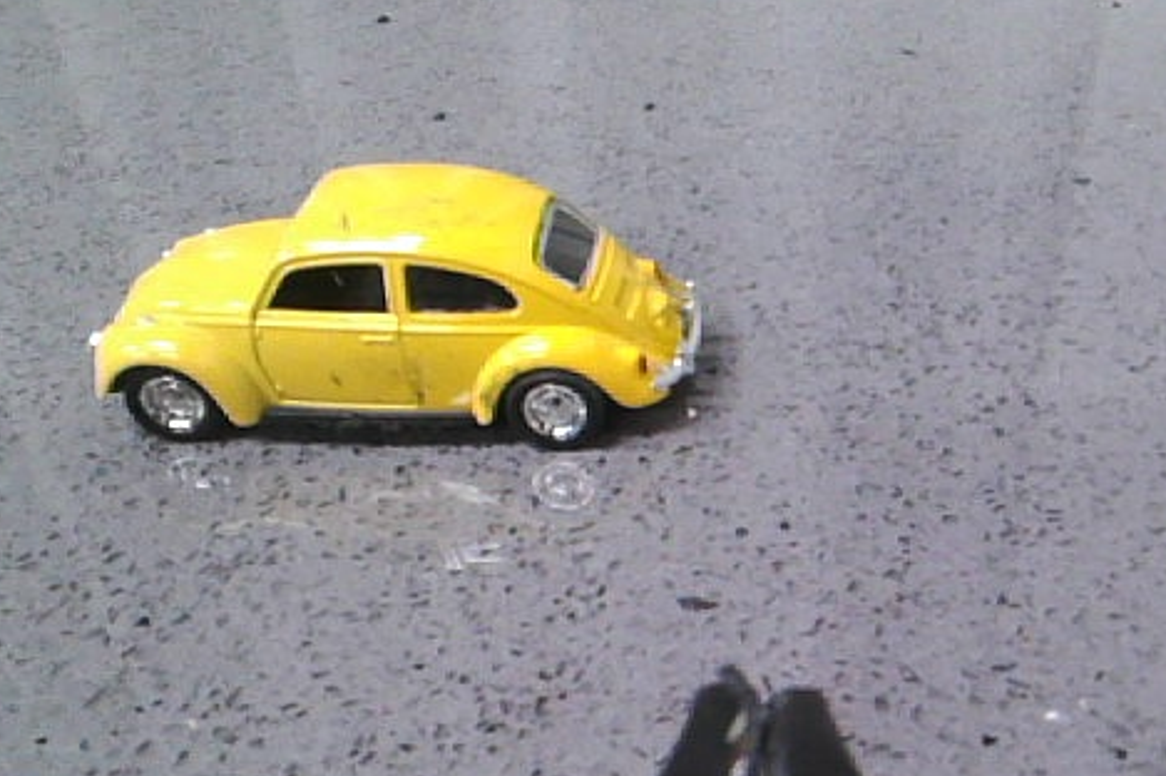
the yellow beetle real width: 0.048 m.
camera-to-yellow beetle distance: 0.216 m.
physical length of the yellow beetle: 0.108 m.
